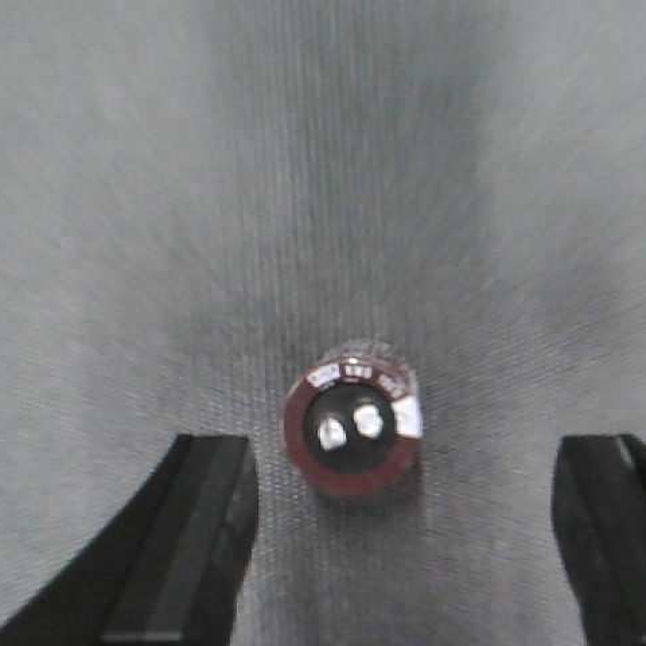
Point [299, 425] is 3.8 cm above the work surface.
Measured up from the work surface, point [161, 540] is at 10.8 cm.
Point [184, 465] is 9.2 cm above the work surface.
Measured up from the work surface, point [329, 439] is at 4.0 cm.
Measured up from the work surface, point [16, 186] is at 0.0 cm.
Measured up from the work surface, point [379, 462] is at 3.8 cm.
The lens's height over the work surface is 18.8 cm.
